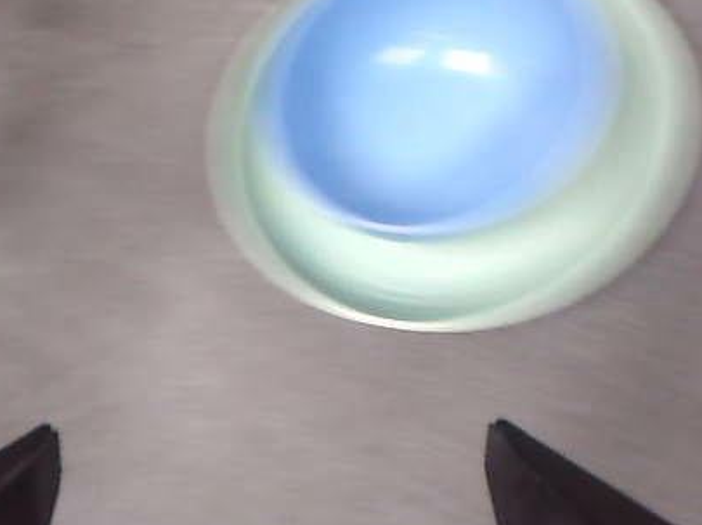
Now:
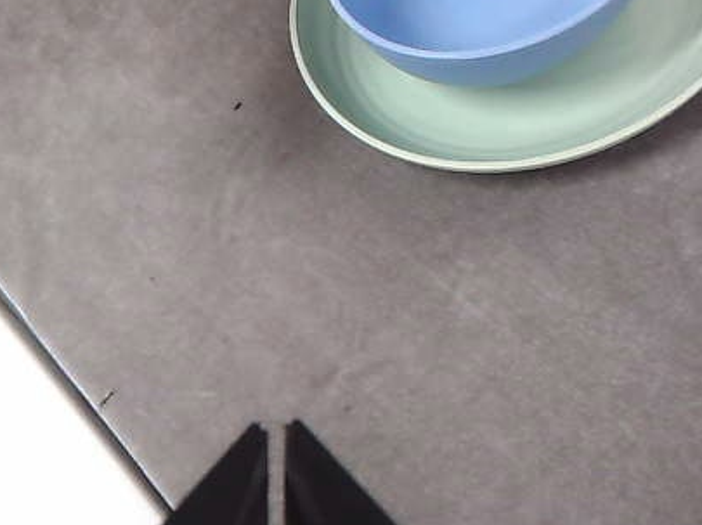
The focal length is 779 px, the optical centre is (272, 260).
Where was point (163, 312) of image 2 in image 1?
out of view
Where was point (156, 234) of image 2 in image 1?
out of view
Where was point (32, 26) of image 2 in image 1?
out of view
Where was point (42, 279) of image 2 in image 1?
out of view
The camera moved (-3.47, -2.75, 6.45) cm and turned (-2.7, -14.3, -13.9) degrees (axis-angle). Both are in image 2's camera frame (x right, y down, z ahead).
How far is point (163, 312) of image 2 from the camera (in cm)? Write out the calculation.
Same point in image 1: out of view, so can't triangulate
Estimated depth: about 36.6 cm
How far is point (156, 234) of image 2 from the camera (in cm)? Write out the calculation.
Same point in image 1: out of view, so can't triangulate
Estimated depth: about 38.5 cm
